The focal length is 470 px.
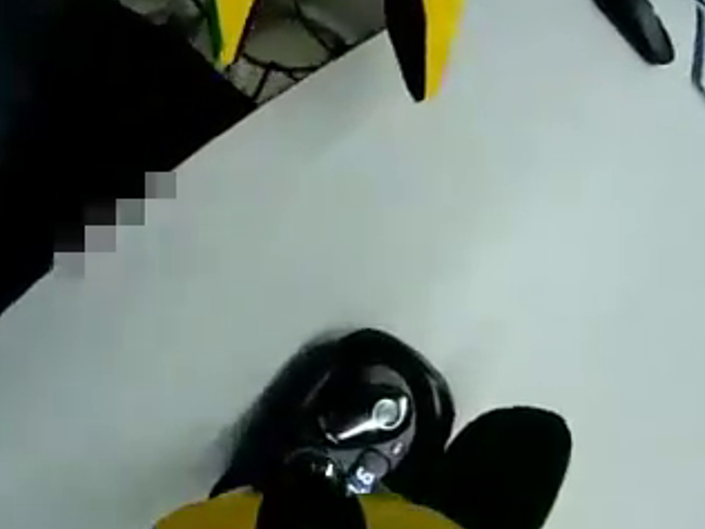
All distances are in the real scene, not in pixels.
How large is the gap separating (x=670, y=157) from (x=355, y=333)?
0.30 meters

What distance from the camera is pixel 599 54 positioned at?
0.30m

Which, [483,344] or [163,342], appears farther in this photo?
[483,344]

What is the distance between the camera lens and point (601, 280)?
8.94 inches

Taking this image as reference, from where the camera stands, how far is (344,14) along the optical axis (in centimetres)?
116.7

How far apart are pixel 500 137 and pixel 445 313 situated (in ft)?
0.34

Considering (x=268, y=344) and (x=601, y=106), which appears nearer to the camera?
(x=268, y=344)

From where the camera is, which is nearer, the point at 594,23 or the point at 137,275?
the point at 137,275

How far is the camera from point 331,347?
15.8 cm

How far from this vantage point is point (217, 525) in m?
0.08

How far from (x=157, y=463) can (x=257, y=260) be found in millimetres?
81

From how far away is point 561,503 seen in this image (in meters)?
0.18

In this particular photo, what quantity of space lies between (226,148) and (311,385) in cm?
9.8

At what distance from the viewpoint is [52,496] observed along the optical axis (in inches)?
4.81

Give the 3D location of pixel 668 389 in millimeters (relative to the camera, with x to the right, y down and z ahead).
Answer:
(187, 72, 226)

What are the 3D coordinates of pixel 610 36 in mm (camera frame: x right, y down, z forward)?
(219, -190, 319)

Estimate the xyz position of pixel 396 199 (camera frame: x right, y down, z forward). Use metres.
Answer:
(0.018, -0.027, 0.198)

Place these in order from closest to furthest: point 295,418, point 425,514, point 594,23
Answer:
point 425,514, point 295,418, point 594,23

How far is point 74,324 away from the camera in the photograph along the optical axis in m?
0.14

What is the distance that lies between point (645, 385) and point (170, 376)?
238mm

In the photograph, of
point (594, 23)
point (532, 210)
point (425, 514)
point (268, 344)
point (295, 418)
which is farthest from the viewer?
point (594, 23)

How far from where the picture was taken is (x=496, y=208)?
215mm

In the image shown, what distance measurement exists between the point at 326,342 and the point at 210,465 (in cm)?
6.1
